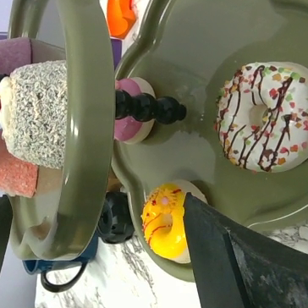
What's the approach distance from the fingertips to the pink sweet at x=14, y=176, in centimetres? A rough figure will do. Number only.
6
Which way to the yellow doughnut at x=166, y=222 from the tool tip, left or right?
right
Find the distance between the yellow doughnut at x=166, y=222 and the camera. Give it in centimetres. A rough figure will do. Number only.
27
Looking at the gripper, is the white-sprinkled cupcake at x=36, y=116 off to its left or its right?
left
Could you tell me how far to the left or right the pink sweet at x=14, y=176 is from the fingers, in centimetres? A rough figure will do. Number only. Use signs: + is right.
-6
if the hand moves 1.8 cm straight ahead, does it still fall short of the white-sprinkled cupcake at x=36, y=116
yes
